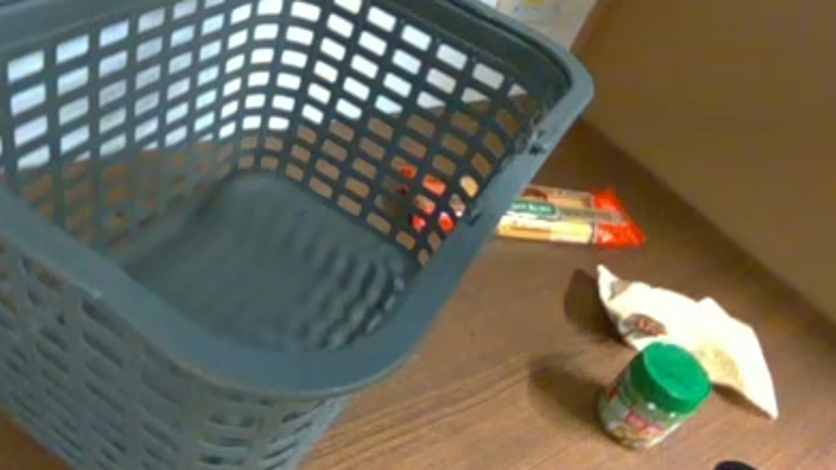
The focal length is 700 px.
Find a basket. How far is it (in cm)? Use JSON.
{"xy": [219, 131], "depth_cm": 64.3}
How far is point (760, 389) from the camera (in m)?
0.720
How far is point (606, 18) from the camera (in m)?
1.069
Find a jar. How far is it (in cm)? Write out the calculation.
Position in the image: (661, 387)
Edges: (613, 434), (692, 356)
Apparent size = √((692 - 613)² + (434 - 356)²) = 111 px
Physical size ≈ 10.0 cm
Distance = focal length · physical size / apparent size = 700 · 10.0 / 111 = 63.1 cm
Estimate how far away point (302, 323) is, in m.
0.602
